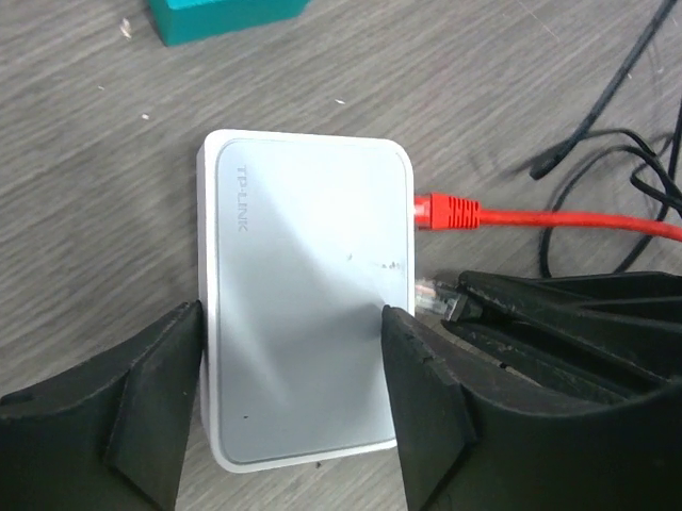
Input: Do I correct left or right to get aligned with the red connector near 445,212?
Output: right
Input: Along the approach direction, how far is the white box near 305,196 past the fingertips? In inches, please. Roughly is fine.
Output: 1 inch
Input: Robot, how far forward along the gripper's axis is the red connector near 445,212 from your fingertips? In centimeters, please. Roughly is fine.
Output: 4 centimeters
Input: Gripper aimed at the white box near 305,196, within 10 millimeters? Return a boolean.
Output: false
